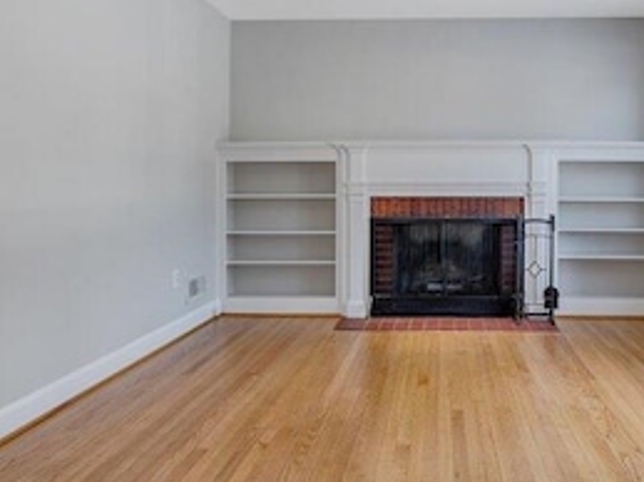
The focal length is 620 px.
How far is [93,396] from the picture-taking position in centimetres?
350

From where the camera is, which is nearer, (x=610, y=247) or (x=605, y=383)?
(x=605, y=383)

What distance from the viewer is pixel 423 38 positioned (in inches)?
198

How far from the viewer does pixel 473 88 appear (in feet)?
16.3

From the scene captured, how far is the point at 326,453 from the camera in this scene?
102 inches

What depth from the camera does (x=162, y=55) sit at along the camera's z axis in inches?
167

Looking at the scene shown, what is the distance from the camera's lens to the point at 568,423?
270 cm

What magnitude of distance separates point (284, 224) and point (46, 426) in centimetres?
266

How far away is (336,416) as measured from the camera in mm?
2993

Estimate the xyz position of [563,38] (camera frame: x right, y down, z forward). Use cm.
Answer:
(205, -172, 478)

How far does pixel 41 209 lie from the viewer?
10.2 ft

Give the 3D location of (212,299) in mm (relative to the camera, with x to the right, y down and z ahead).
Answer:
(-802, 437, 5264)

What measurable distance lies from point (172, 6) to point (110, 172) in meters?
1.38

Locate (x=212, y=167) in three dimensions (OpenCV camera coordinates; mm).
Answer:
(-814, -620, 5189)

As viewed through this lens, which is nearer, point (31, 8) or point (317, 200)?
point (31, 8)

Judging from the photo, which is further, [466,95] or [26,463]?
[466,95]

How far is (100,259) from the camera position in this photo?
3.63m

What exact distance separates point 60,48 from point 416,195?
8.84 ft

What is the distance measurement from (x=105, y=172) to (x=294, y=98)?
2126 millimetres

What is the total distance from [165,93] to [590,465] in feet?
11.2

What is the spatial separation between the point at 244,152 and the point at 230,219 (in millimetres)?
629
